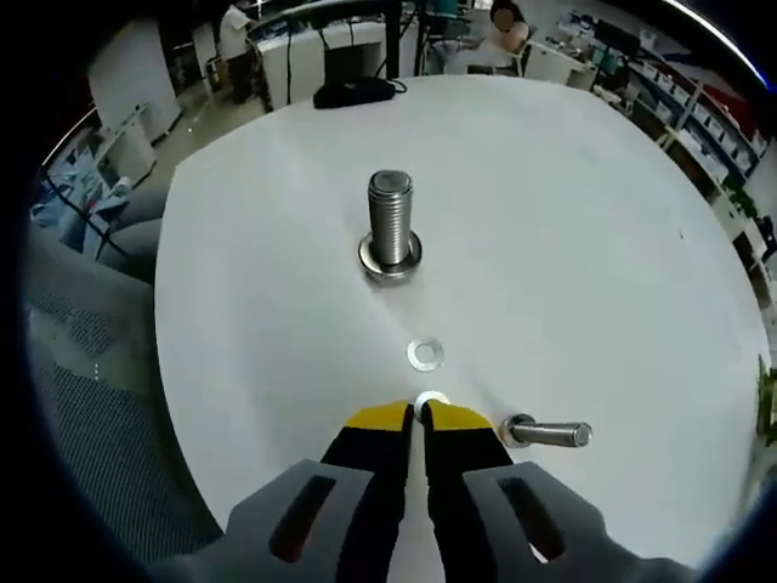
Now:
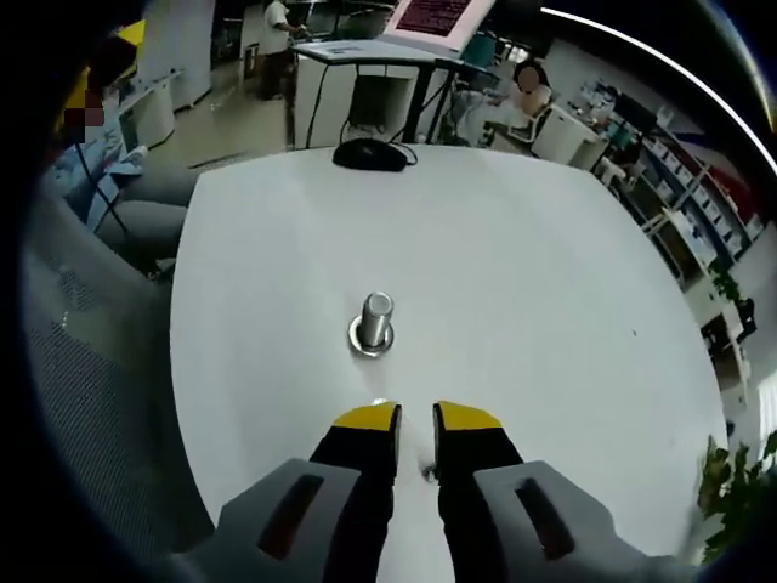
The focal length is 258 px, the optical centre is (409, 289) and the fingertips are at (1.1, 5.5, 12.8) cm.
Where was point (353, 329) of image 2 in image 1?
[365, 249]
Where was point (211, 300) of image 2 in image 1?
[197, 271]
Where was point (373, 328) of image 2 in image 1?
[389, 234]
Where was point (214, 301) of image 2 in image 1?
[199, 271]
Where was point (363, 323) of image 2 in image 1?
[376, 235]
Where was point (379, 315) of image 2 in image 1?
[392, 193]
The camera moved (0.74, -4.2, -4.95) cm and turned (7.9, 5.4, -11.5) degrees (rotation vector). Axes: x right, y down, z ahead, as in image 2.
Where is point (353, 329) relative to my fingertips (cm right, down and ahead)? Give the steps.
Match in image 1: (365, 249)
Lens distortion: small
Without the rotation = (365, 249) rotated by (-7.9, -5.4, 11.5) degrees = (346, 274)
Parallax in y = 274 − 329 = -55 px
Pixels from centre = 274 − 289 = -15 px
Depth = (focal length × move down − pixels from centre × move ahead) / parallax = (258 × (-4.2) − (-15) × (-4.95)) / (-55) = (-1083.6 − 74.25) / (-55) = -1157.85 / (-55) = 21.1 cm
Right of the camera ≈ -4.7 cm
Down from the camera ≈ 3.3 cm
From the fingertips = (right, down, depth) − fingertips = (-4.7, 3.3, 21.1) − (1.1, 5.5, 12.8) = (-5.8, -2.2, 8.3) cm
Would the fingertips close on that exact spot? no
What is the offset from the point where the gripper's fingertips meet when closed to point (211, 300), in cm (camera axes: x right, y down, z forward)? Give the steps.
Match in image 1: (197, 271)
Lens distortion: too large to triangulate
Estimated depth ≈ 19.3 cm
Right of the camera ≈ -19.1 cm
Down from the camera ≈ 1.0 cm
From the fingertips = (right, down, depth) − fingertips = (-19.1, 1.0, 19.3) − (1.1, 5.5, 12.8) = (-20.2, -4.5, 6.5) cm
Would the fingertips close on that exact spot? no
